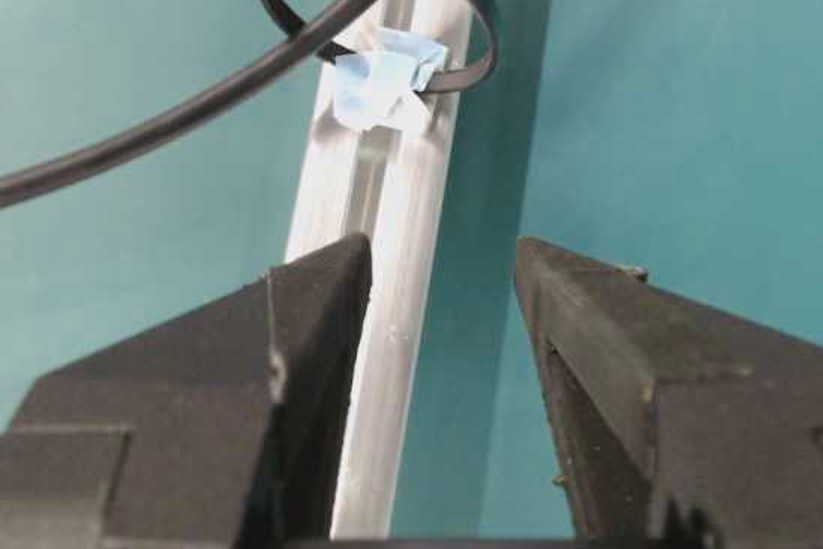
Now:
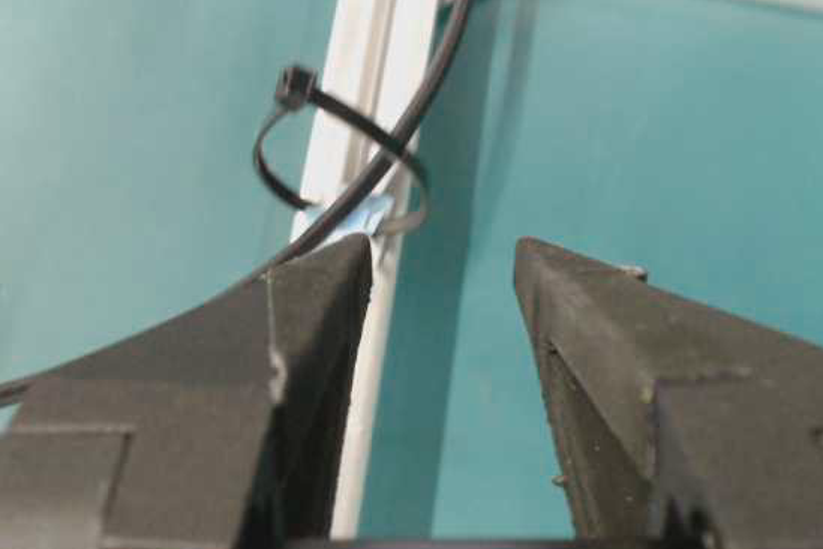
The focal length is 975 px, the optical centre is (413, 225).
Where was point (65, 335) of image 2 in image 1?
[26, 208]
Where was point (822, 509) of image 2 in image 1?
on the gripper
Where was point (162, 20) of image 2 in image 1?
out of view
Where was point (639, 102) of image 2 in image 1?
out of view
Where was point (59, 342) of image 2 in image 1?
[19, 218]
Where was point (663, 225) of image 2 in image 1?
[768, 85]
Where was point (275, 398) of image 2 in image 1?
on the gripper
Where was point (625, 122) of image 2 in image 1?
out of view
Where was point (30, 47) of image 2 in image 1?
out of view
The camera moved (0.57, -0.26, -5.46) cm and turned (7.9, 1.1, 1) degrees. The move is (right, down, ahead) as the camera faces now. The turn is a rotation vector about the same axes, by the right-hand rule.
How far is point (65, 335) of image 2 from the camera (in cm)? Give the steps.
In image 1: (26, 208)
Lens distortion: small
Without the rotation = (26, 208) rotated by (-7.9, -1.1, -1) degrees = (2, 350)
Shift in x = 2 − 65 = -63 px
Pixels from centre = 2 − 413 = -411 px
Depth = (focal length × move right − pixels from centre × move ahead) / shift = (975 × 0.57 − (-411) × (-5.46)) / (-63) = (555.75 − 2244.06) / (-63) = -1688.31 / (-63) = 26.8 cm
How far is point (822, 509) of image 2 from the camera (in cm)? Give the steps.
In image 1: it moves with the camera, so can't triangulate
Depth ≈ 6.5 cm
